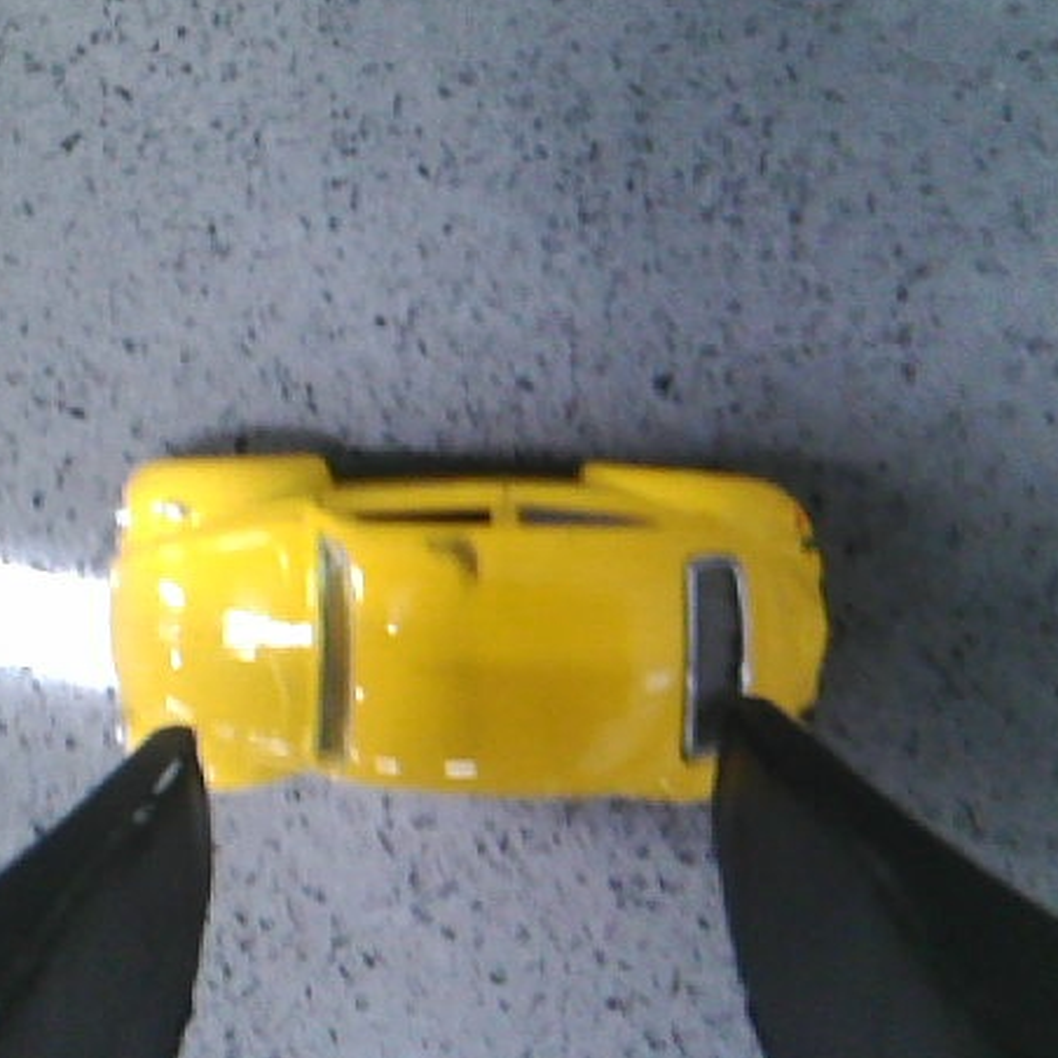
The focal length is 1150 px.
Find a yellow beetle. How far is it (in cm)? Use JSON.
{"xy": [462, 635], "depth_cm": 14.6}
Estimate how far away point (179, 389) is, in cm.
18.1
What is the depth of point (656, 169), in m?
0.18
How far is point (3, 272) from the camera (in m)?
0.18
